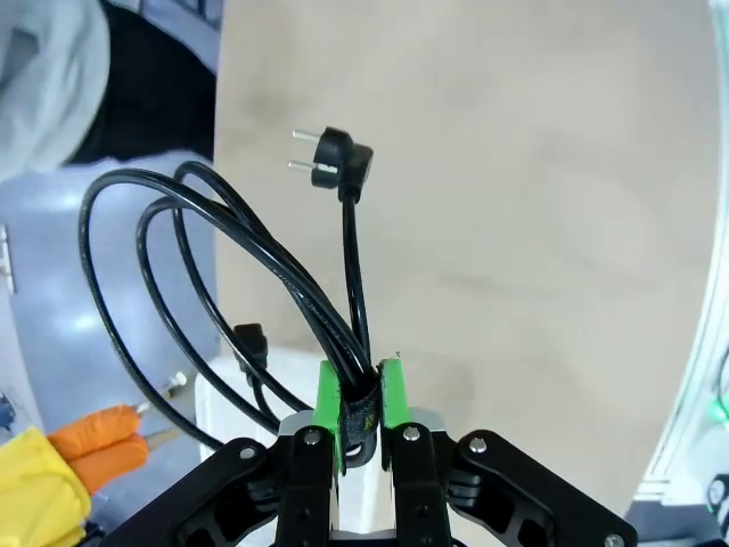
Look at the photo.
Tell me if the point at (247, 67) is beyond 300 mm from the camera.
yes
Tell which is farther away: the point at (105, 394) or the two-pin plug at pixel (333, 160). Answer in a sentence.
Between the point at (105, 394) and the two-pin plug at pixel (333, 160), the one lying at greater depth is the point at (105, 394).
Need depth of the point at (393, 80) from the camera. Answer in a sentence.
By my estimate, the point at (393, 80) is 398 mm from the camera.
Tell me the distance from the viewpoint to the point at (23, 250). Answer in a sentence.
The distance from the camera to the point at (23, 250) is 2058 mm.
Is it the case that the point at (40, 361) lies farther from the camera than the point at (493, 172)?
yes
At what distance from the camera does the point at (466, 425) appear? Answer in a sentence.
The distance between the lens and the point at (466, 425) is 467 mm.
